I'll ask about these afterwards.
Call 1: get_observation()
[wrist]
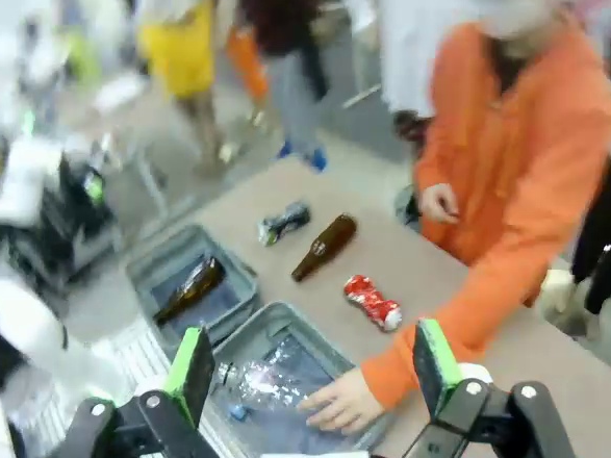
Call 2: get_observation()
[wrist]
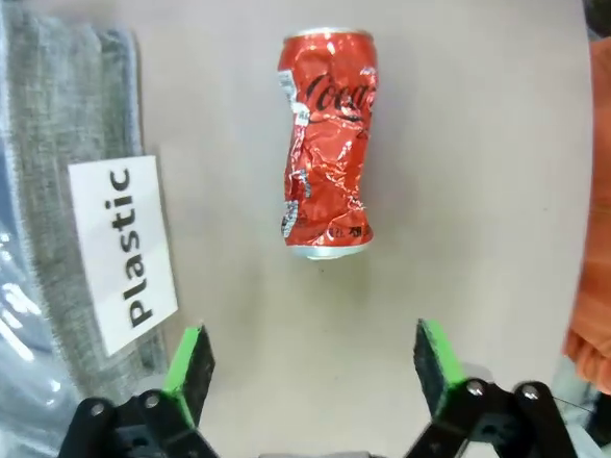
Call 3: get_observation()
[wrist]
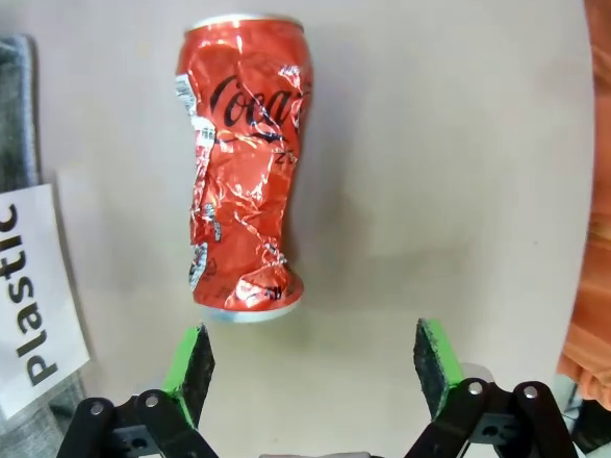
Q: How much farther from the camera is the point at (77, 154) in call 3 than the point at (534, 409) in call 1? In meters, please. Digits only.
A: 0.10
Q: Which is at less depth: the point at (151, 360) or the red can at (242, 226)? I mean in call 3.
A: red can at (242, 226)
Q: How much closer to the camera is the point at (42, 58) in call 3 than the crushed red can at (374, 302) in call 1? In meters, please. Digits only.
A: 0.53
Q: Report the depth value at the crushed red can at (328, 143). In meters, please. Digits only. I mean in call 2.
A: 0.20
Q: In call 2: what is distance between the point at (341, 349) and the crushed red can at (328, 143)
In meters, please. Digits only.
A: 0.15
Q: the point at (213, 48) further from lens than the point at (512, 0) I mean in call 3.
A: No.
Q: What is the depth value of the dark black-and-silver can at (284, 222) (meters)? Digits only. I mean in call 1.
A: 0.89
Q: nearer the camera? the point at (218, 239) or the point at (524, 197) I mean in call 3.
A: point at (218, 239)
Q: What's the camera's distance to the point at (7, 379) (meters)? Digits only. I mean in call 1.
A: 1.45
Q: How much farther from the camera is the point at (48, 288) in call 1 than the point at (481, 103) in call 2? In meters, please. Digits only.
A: 1.87
